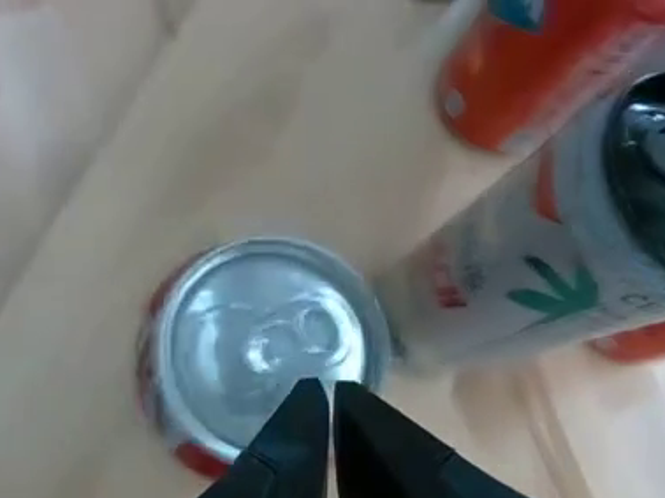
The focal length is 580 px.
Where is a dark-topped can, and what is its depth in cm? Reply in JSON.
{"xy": [639, 222], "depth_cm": 12.3}
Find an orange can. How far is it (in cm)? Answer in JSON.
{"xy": [546, 51], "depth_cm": 23.2}
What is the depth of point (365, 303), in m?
0.14
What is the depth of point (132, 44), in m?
0.33
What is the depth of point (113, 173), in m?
0.26
